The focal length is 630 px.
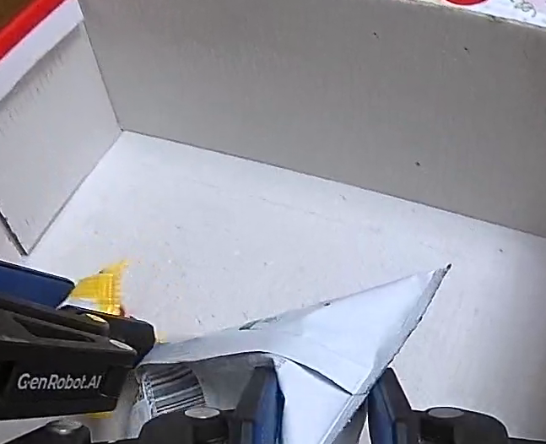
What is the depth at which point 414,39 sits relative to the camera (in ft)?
0.78

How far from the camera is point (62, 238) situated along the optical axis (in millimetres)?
323

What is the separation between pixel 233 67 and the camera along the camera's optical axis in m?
0.29

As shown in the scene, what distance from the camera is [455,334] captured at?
0.26m

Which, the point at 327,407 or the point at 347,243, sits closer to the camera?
the point at 327,407

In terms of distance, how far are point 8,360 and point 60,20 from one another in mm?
215

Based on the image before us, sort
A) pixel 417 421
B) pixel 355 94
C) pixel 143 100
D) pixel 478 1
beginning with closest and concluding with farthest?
pixel 417 421
pixel 355 94
pixel 143 100
pixel 478 1

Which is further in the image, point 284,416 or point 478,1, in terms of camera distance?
point 478,1

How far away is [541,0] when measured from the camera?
403mm

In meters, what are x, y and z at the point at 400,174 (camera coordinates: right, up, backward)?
(0.060, 0.023, -0.293)

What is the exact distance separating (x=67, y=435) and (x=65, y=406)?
6.4cm

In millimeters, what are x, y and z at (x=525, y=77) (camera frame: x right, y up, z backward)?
(95, 55, -222)

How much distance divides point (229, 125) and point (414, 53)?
11.4cm

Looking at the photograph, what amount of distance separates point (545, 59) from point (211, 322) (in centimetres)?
17.8

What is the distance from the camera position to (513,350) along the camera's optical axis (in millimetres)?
245

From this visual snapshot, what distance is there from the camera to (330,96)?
278 mm

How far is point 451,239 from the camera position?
11.22 inches

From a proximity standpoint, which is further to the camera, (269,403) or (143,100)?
(143,100)

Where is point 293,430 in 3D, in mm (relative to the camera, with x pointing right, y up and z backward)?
(4, -42, -123)

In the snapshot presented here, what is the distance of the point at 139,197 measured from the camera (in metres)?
0.33

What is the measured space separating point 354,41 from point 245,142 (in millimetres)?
96

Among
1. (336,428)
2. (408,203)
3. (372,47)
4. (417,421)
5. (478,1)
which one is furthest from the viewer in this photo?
(478,1)
